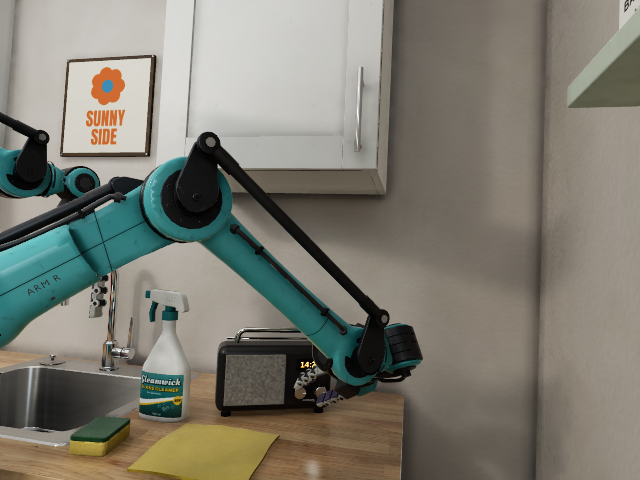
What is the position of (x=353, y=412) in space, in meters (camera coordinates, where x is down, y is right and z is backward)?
(0.402, 0.078, -1.003)

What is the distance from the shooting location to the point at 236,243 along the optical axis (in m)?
0.532

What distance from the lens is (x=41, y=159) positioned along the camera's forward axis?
743 millimetres

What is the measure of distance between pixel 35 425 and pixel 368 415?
3.172ft

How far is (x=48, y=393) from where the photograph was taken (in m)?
1.239

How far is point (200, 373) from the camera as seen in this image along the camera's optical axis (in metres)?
1.269

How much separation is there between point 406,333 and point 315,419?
389 mm

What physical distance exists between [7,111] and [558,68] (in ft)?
5.577

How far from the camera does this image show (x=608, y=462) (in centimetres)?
69.8

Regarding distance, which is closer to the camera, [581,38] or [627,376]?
[627,376]

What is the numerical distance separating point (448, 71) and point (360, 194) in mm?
410

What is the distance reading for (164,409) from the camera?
88.7 cm

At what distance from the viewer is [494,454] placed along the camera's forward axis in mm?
1101

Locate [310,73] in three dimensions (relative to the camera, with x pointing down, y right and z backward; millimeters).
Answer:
(-356, -20, -920)

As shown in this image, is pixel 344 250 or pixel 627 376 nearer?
pixel 627 376

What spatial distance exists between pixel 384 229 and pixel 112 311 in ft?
2.704

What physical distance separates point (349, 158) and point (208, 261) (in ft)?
2.015

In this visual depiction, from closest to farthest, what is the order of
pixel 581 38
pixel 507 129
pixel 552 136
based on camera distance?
pixel 581 38
pixel 552 136
pixel 507 129

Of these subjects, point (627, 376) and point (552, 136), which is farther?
point (552, 136)

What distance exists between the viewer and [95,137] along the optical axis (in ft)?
4.540

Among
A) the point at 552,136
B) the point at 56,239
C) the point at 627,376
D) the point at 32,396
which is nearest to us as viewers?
the point at 56,239

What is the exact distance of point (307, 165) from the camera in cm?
90.2

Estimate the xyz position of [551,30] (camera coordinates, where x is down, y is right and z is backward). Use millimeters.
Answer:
(-529, 585, -1088)
